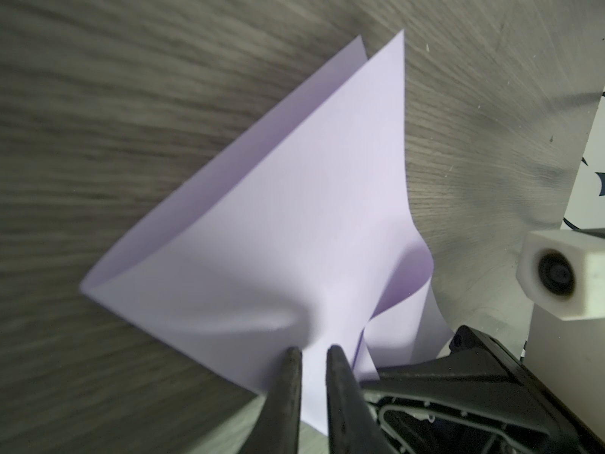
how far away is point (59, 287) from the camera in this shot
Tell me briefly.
Approximately 0.053 m.

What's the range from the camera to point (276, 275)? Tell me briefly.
0.081 m.

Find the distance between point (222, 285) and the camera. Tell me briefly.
About 0.072 m.

